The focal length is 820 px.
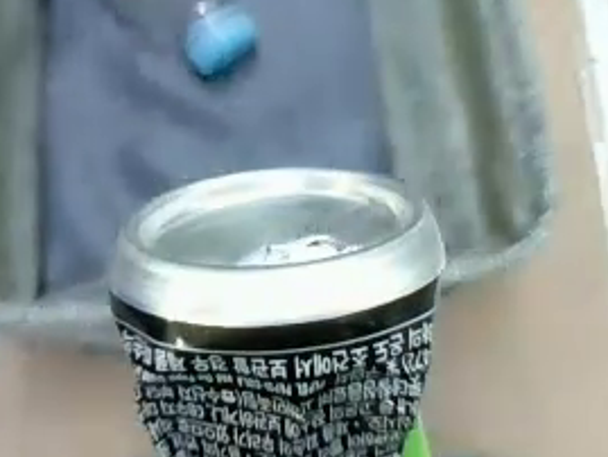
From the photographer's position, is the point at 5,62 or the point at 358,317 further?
the point at 5,62

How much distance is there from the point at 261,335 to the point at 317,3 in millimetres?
299

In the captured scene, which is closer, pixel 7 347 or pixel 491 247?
pixel 491 247

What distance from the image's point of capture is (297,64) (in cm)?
36.8

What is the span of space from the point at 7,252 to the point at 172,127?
94mm

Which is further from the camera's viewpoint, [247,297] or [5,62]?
[5,62]

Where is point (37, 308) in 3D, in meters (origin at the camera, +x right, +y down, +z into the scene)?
(-0.081, 0.025, 0.241)

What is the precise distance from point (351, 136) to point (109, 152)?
0.11 m

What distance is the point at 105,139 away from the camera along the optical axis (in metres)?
0.36

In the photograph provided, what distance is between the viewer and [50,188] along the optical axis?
13.97 inches

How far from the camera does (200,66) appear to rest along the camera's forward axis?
35.8cm

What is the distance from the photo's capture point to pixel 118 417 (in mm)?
351

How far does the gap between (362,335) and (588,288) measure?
296 mm

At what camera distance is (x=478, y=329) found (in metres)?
0.36

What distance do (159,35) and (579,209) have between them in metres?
0.21

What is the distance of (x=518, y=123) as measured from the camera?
29.7cm

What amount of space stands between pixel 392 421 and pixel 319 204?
33mm

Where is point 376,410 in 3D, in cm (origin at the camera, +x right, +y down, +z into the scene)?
(1.0, 2.4, 10.6)

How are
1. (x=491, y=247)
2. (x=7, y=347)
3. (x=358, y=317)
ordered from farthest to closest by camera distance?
1. (x=7, y=347)
2. (x=491, y=247)
3. (x=358, y=317)

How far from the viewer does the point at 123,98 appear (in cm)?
36.6

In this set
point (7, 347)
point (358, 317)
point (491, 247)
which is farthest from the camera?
point (7, 347)

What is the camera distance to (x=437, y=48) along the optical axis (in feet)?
1.17

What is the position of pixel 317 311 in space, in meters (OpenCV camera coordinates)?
(0.002, 0.010, 0.099)
